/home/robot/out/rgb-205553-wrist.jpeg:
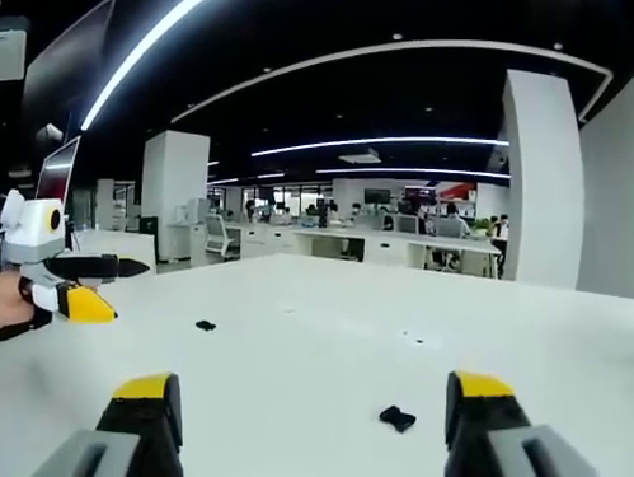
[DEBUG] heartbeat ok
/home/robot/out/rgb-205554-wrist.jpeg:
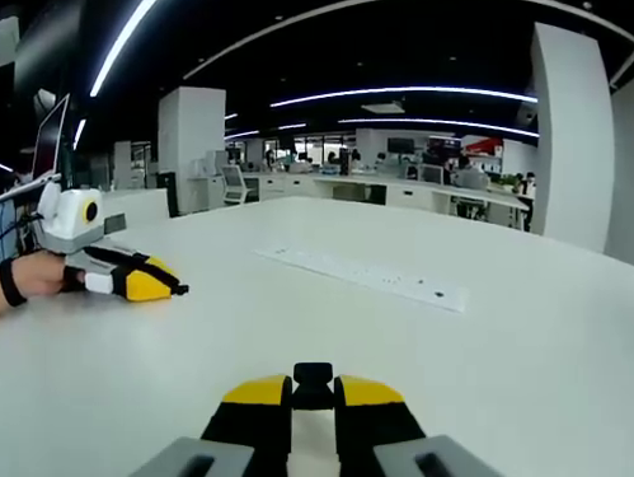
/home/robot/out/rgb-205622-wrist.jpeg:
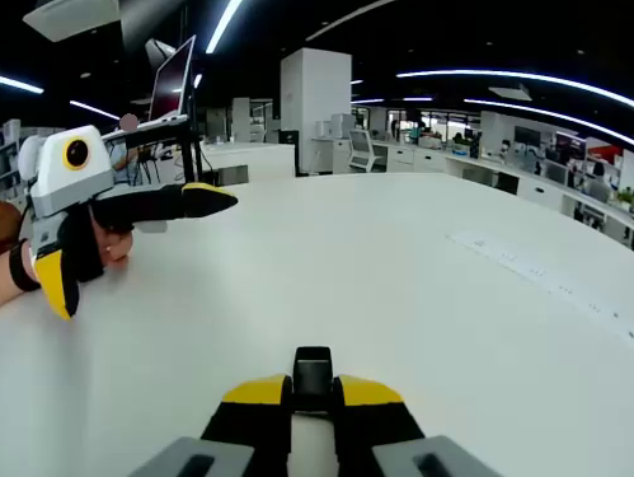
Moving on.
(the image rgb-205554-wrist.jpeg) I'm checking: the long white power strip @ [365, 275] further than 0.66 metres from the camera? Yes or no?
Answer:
No.
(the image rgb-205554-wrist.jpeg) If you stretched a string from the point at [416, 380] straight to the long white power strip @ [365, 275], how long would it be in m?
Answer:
0.18 metres.
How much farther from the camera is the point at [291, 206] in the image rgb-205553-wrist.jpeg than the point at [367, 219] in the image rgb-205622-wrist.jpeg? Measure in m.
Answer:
4.60 metres.
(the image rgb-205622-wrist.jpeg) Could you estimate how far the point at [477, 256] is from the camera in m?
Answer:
0.27 metres.
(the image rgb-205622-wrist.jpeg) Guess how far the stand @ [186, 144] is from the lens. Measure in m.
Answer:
0.81 metres.
